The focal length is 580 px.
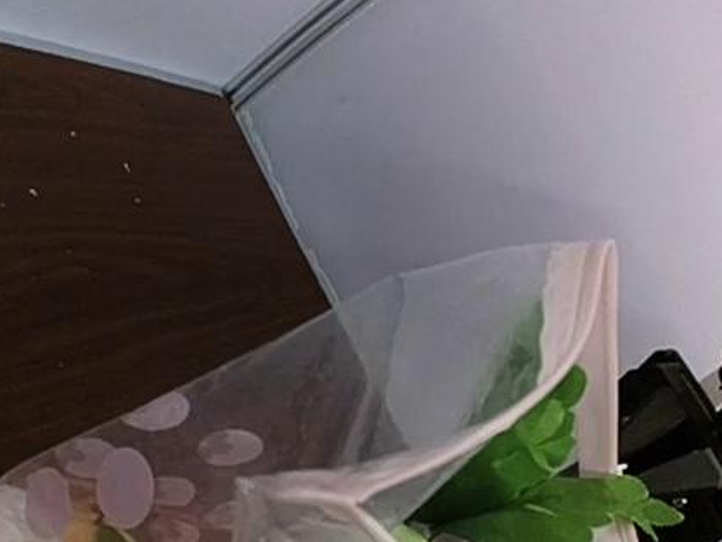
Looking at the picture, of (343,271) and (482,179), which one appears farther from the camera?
(343,271)

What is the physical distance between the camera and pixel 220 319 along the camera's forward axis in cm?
49.4

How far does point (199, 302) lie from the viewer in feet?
1.583

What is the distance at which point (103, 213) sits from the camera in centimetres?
43.9

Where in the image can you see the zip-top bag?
(288, 445)

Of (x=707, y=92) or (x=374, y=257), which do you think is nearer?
(x=707, y=92)

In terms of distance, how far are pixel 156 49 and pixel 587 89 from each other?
0.480 meters

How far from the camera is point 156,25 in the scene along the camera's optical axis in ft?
1.854

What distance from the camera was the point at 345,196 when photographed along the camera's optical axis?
70.9 centimetres

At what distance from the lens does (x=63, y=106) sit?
0.457 metres

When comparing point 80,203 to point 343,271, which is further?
point 343,271

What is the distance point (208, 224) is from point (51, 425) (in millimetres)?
276

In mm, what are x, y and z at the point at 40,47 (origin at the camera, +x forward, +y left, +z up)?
(464, 303, 207)

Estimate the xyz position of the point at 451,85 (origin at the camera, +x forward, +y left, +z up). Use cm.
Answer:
(64.2, -10.1, 21.4)

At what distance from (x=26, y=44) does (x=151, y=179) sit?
0.587 feet

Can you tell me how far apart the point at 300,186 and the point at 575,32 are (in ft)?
1.257

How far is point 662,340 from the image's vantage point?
22.12 inches

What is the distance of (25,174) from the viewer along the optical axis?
38.8 centimetres
